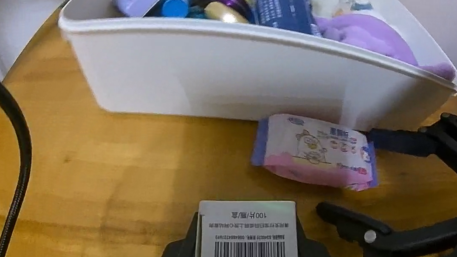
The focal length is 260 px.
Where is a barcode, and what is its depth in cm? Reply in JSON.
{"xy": [253, 255], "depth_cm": 8.0}
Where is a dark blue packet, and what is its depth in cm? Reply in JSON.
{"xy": [281, 0], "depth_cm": 16.3}
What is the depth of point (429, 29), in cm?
32.1
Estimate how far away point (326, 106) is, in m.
0.175
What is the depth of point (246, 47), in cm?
12.7
